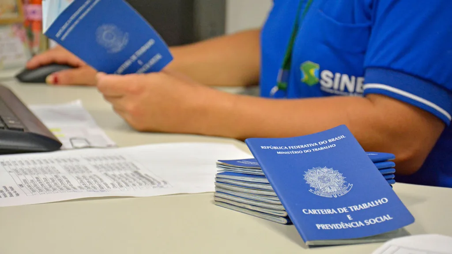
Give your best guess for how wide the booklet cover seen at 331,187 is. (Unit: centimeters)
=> 9.8 centimeters
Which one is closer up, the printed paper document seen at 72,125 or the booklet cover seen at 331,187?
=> the booklet cover
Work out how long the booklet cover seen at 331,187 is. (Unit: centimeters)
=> 15.8 centimeters
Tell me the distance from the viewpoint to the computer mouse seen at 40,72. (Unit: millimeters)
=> 1124 millimeters
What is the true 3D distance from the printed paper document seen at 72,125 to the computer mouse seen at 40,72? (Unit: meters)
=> 0.279 meters
